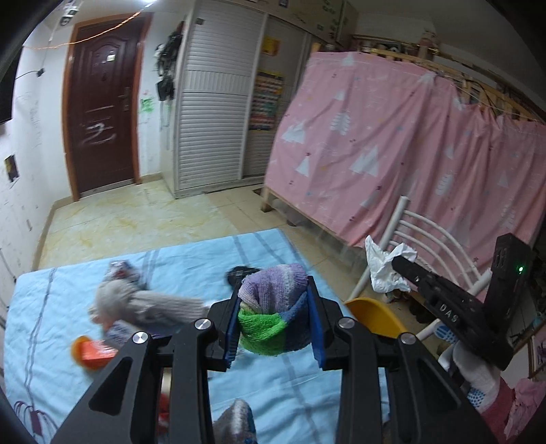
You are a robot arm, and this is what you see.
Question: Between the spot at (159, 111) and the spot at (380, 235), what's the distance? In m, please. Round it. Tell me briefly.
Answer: It's about 2.3 m.

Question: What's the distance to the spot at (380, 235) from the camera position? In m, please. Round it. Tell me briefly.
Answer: It's roughly 1.2 m from the lens.

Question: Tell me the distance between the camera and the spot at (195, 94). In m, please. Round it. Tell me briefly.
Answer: Approximately 1.4 m.

